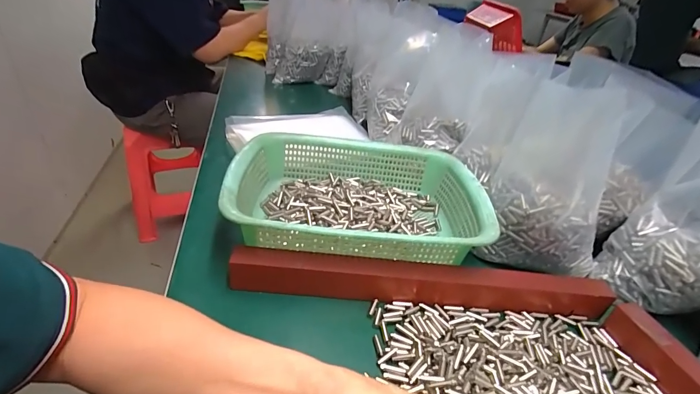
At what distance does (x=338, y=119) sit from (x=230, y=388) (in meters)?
0.568

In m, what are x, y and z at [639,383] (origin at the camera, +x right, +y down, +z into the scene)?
(0.265, 0.171, 0.329)

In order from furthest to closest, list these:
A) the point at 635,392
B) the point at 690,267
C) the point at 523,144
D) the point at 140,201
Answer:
the point at 140,201
the point at 523,144
the point at 690,267
the point at 635,392

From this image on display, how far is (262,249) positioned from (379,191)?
210 mm

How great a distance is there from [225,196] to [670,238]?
469 millimetres

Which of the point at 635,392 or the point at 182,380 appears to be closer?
the point at 182,380

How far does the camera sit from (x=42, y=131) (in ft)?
3.905

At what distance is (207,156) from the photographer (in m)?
0.561

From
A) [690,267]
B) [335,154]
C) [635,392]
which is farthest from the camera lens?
[335,154]

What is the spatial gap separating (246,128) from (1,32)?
0.930 meters

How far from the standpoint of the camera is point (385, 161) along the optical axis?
0.533m

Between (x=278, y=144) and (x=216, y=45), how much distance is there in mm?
709

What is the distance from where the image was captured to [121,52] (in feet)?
3.345

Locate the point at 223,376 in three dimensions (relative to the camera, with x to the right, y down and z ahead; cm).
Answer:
(-8.1, 11.6, 23.1)

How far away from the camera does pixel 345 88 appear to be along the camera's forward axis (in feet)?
2.948

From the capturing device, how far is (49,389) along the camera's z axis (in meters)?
0.529

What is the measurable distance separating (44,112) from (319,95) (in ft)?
2.984

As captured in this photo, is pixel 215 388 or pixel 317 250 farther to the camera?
pixel 317 250

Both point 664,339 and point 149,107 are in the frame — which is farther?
point 149,107

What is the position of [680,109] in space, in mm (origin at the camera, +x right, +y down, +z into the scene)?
(409, -108, 445)

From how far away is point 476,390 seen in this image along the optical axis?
28.3 cm

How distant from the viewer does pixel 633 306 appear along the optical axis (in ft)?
1.211

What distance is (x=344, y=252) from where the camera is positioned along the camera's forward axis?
37.1 centimetres
